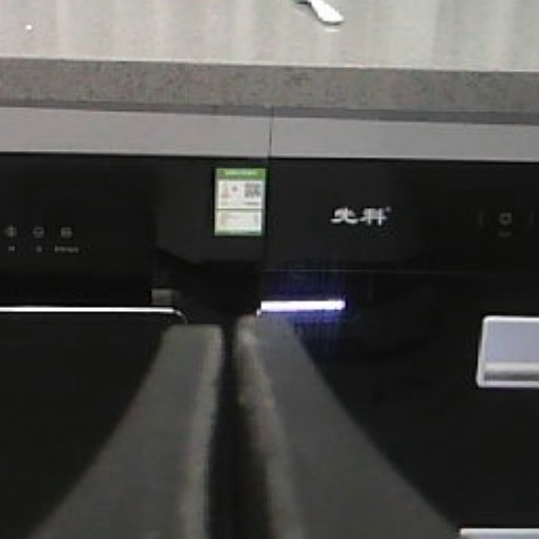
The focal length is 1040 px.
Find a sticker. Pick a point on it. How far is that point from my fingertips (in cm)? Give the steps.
Where the fingertips would meet: pixel (225, 389), depth: about 12.0 cm
Sticker: pixel (241, 184), depth: about 93.7 cm
Ahead = object depth - fingertip depth = 93.7 - 12.0 = 81.7 cm
Right of the fingertips: about 1.6 cm
Down from the fingertips: about 2.0 cm
Total distance = sqrt(ahead^2 + right^2 + down^2) = sqrt(81.7^2 + 1.6^2 + 2.0^2) = 81.7 cm
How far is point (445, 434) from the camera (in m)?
1.024
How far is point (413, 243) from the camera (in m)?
0.963
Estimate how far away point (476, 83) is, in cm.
90.6
